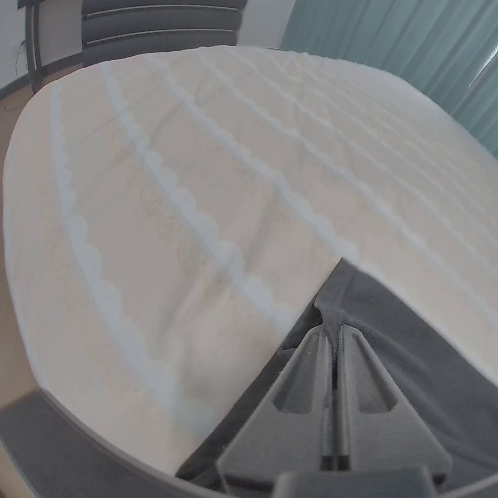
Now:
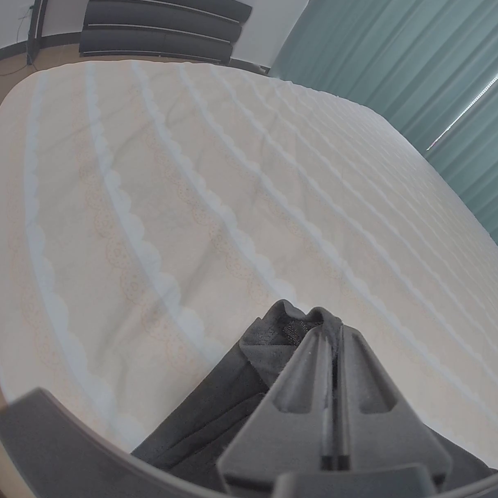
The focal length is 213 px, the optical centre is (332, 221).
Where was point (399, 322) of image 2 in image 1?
[458, 276]
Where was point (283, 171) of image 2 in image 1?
[322, 135]
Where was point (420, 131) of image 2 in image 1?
[443, 91]
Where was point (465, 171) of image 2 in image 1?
[495, 128]
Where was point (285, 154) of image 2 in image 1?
[321, 119]
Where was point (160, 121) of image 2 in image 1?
[190, 101]
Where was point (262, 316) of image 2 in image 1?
[327, 279]
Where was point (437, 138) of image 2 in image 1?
[462, 96]
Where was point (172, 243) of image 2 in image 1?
[227, 211]
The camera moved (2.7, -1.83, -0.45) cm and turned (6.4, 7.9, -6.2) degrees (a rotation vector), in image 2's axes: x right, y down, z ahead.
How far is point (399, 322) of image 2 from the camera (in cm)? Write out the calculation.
Same point in image 1: (458, 276)
Lens distortion: too large to triangulate
Depth by eye ≈ 23.7 cm
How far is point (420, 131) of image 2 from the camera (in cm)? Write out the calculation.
Same point in image 1: (443, 91)
Lens distortion: too large to triangulate
Depth by eye ≈ 139.3 cm
